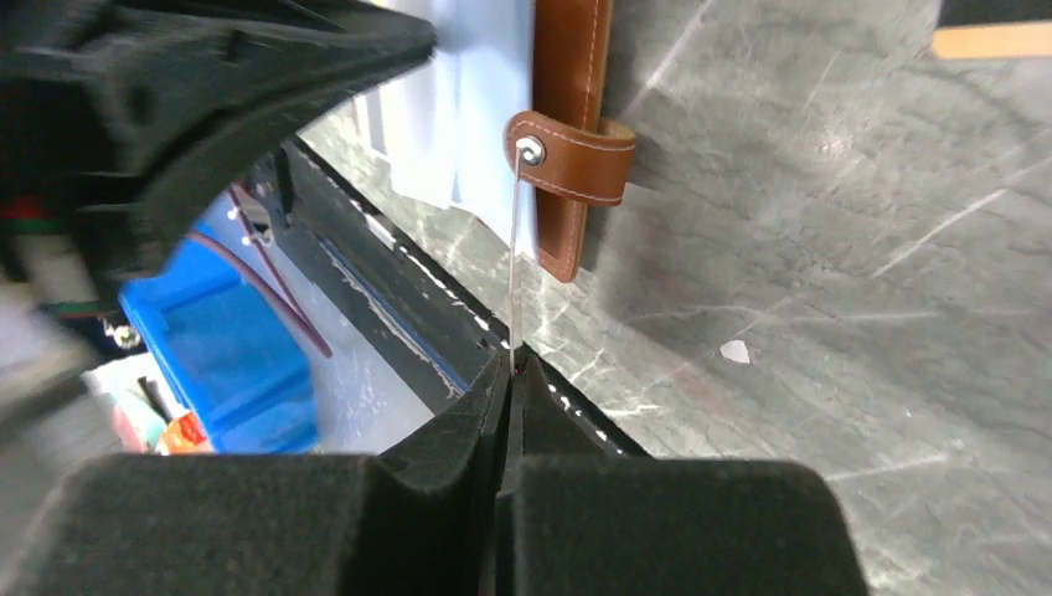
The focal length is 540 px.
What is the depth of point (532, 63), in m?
0.164
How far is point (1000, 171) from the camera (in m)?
0.106
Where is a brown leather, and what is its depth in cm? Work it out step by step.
Pixel: (582, 173)
Opposite edges: (559, 195), (572, 127)
Apparent size = sqrt((572 - 559)^2 + (195 - 127)^2) = 69 px
Actual size ≈ 2.0 cm
Distance = focal length * actual size / apparent size = 540 * 2.0 / 69 = 15.7 cm
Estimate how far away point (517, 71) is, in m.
0.167
